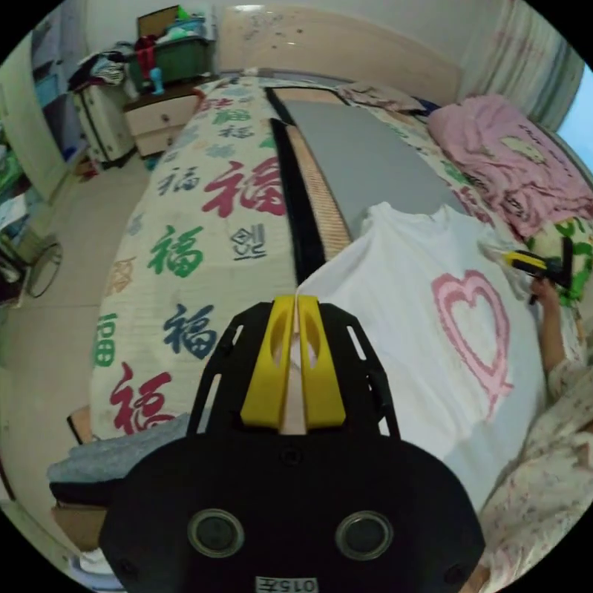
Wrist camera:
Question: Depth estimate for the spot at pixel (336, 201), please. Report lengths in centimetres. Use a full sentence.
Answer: Seen from the camera, the spot at pixel (336, 201) lies at a depth of 41.8 centimetres.

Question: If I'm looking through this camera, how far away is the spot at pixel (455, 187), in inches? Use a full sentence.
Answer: Relative to the camera, the spot at pixel (455, 187) sits at a depth of 22.5 inches.

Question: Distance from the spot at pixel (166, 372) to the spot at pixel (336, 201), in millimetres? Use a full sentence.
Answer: The spot at pixel (336, 201) and the spot at pixel (166, 372) are 447 millimetres apart.

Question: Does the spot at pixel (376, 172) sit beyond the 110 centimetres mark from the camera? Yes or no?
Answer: No.

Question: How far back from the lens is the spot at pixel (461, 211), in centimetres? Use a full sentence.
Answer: Relative to the camera, the spot at pixel (461, 211) sits at a depth of 49.4 centimetres.

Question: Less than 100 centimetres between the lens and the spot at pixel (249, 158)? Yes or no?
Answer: Yes.

